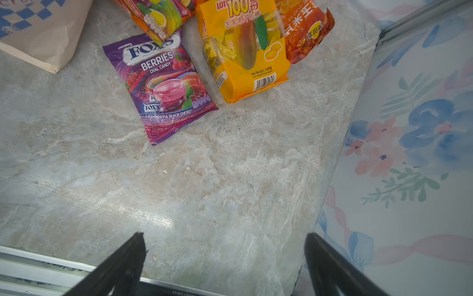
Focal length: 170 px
Q1. Quick check: fingertips to the orange pack at pixel [153, 23], along the approach axis, how far? In cm, please. Write numbers in words.
A1. Twenty-seven centimetres.

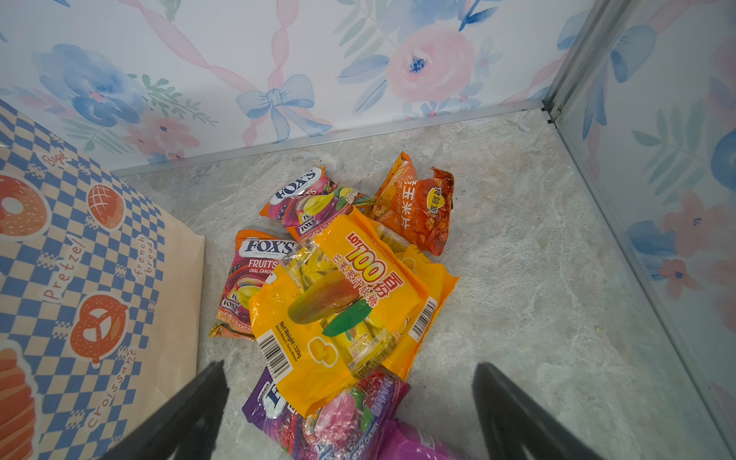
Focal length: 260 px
Q2. Quick check: fingertips to the top yellow pack at pixel [342, 294], along the approach axis, how far? In cm, please. Write numbers in words.
A2. Fifteen centimetres.

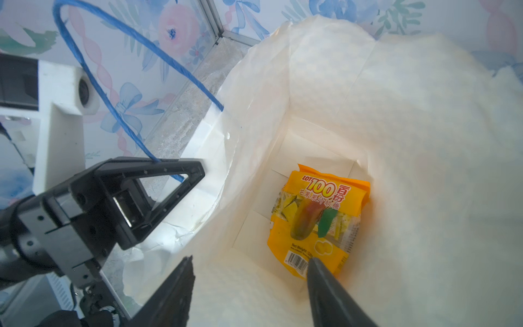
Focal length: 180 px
Q3. Quick check: fingertips to the yellow mango pack at pixel [317, 217], along the approach axis, how far? In cm, please. Write numbers in words.
A3. Seventeen centimetres.

